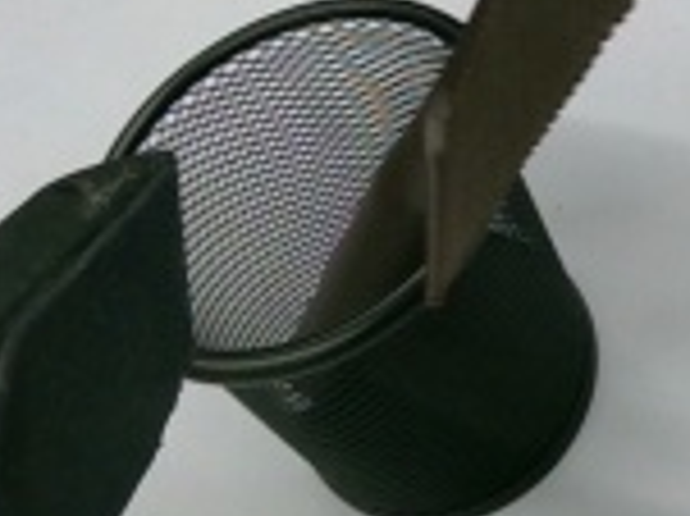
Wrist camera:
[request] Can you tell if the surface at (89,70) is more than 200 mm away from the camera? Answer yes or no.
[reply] Yes
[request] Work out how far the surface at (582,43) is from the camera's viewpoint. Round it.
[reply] The camera is separated from the surface at (582,43) by 11 cm.
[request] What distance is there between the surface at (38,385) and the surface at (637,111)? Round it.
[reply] The vector from the surface at (38,385) to the surface at (637,111) has a length of 25 cm.
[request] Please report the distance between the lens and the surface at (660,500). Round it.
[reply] From the viewpoint of this photo, the surface at (660,500) is 23 cm away.
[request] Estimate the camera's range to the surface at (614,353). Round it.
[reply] In camera coordinates, the surface at (614,353) has a depth of 25 cm.
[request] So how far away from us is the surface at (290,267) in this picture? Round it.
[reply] The depth of the surface at (290,267) is 27 cm.
